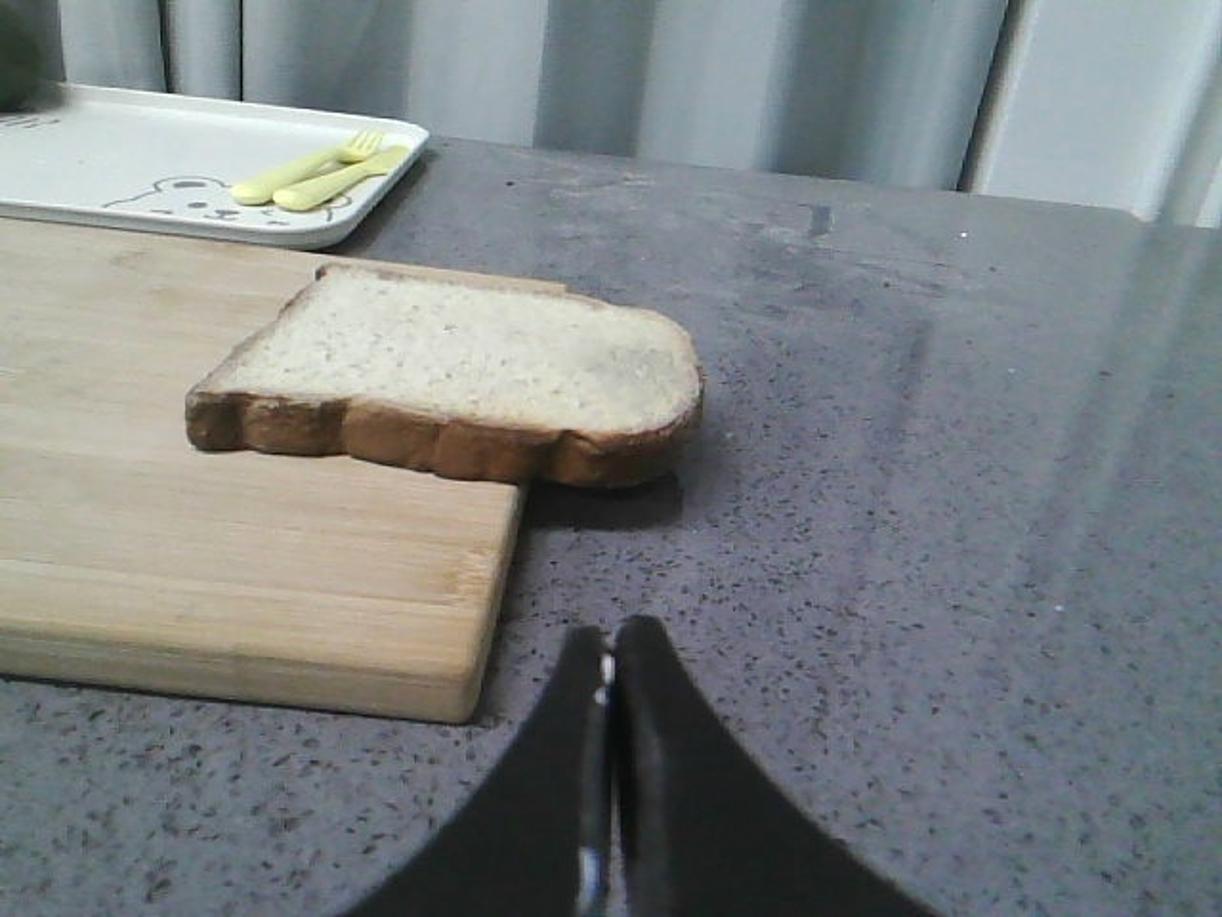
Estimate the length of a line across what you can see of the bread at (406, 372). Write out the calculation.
Physical span ≈ 13.6 cm
Edge pixels: (233, 353), (700, 405)
Span in pixels = √((700 - 233)² + (405 - 353)²) = 470 px
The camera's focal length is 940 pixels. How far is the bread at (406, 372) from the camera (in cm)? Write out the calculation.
Distance from the camera = focal length × physical span / span in pixels = 940 × 13.6 / 470 = 27.2 cm
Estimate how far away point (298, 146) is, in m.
0.615
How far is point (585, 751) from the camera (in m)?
0.083
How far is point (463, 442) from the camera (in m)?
0.253
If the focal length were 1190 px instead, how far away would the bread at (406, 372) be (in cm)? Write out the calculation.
Distance from the camera = focal length × physical span / span in pixels = 1190 × 13.6 / 470 = 34.4 cm
